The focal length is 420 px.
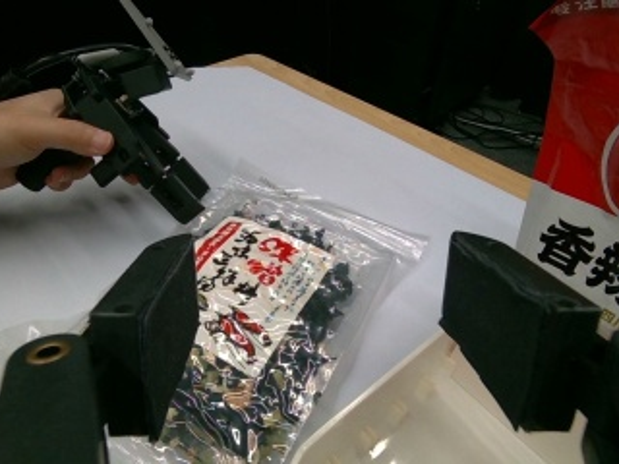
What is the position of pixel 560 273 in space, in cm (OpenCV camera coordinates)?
(13.5, 2.3, 23.5)

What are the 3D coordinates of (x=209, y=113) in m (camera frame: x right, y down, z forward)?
(-0.128, -0.152, 0.531)

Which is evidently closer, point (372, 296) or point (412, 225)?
point (372, 296)

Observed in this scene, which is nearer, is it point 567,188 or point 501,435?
point 567,188

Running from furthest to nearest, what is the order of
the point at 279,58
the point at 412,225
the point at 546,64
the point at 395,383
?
the point at 546,64
the point at 279,58
the point at 412,225
the point at 395,383

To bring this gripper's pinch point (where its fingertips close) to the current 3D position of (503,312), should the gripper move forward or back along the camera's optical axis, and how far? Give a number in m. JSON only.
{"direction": "back", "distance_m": 0.032}

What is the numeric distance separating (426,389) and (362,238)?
0.14 metres

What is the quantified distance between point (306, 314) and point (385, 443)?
9.1 cm

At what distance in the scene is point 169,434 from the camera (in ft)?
0.73

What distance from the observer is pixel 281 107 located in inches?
21.51

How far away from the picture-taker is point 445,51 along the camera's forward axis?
1.56 metres

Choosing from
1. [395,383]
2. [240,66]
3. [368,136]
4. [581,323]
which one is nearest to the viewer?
[581,323]

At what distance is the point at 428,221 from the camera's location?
0.39m

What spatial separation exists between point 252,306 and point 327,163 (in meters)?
0.22

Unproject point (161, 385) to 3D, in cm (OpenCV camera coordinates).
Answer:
(-2.6, 2.7, 7.2)

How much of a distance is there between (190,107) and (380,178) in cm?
27.2

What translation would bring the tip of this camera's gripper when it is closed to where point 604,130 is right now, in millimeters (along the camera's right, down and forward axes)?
(132, -53, 86)

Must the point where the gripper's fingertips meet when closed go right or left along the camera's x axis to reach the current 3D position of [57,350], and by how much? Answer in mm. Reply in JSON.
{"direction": "left", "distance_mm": 41}

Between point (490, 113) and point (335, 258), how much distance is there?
2000 millimetres

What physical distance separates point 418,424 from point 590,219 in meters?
0.14

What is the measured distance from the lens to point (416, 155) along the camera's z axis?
475 millimetres

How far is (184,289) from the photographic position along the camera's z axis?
0.277 feet

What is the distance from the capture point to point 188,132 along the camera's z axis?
49.1cm

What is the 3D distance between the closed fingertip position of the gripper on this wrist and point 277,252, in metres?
0.21

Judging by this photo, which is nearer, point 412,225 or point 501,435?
point 501,435

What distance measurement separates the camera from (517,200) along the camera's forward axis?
426 mm

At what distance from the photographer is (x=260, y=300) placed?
28.6 cm
